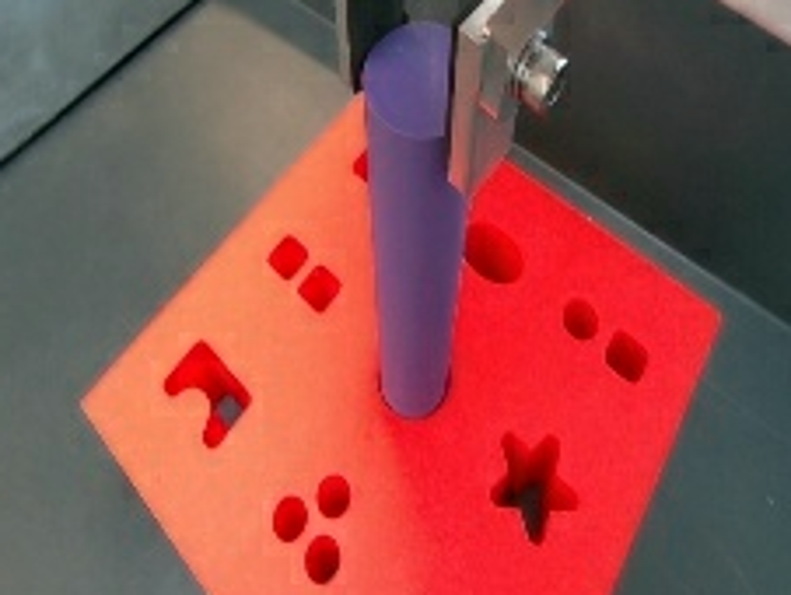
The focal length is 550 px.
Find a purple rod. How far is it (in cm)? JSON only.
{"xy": [418, 211], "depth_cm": 15.8}
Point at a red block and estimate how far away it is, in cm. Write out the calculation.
Pixel: (327, 526)
Edges: (193, 281), (615, 576)
Apparent size = √((615 − 193)² + (576 − 281)²) = 515 px
True size ≈ 22.8 cm
Depth = focal length × true size / apparent size = 550 × 22.8 / 515 = 24.3 cm
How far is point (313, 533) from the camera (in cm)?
23.2
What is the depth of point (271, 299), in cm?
28.8
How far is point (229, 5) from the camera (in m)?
0.497
